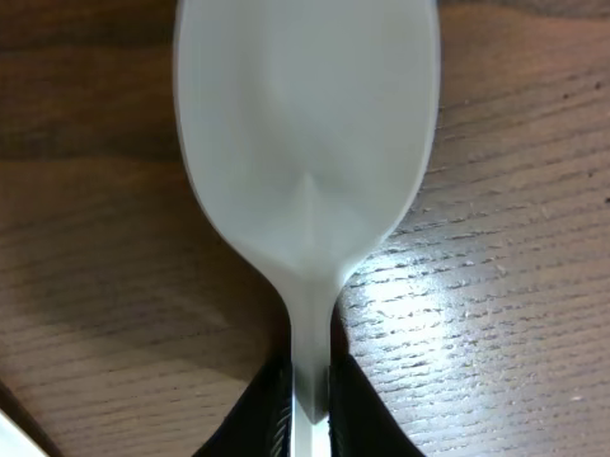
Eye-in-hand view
Q1. Tell me the distance between the camera and the spot at pixel 217,113. Report lengths in inches.
A1. 2.7in

Q2. Report the depth value at the spot at pixel 203,89. Report lengths in inches.
A2. 2.7in

Q3. Is the spot at pixel 395,64 farther from the camera than the spot at pixel 473,305, or is it the other way around?
A3. The spot at pixel 473,305

